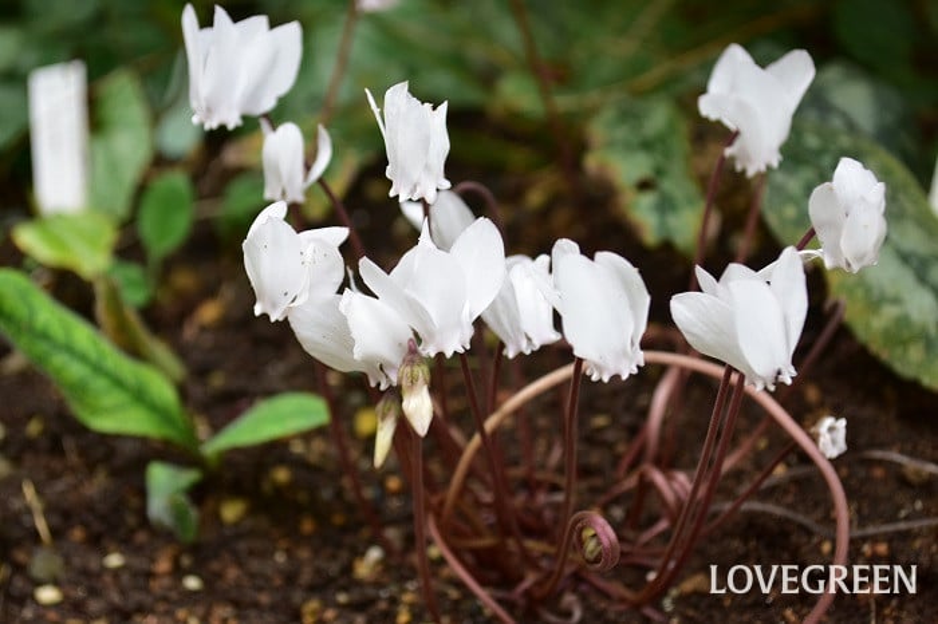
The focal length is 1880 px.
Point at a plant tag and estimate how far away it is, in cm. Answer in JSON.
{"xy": [59, 137], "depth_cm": 56.9}
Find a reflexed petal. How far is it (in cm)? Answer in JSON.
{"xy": [760, 331], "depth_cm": 32.8}
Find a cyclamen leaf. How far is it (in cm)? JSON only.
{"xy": [649, 169], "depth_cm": 50.9}
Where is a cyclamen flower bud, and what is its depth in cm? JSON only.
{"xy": [416, 390], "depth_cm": 33.5}
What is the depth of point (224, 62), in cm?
38.0
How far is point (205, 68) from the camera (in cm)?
37.9
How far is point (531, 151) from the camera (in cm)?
61.2
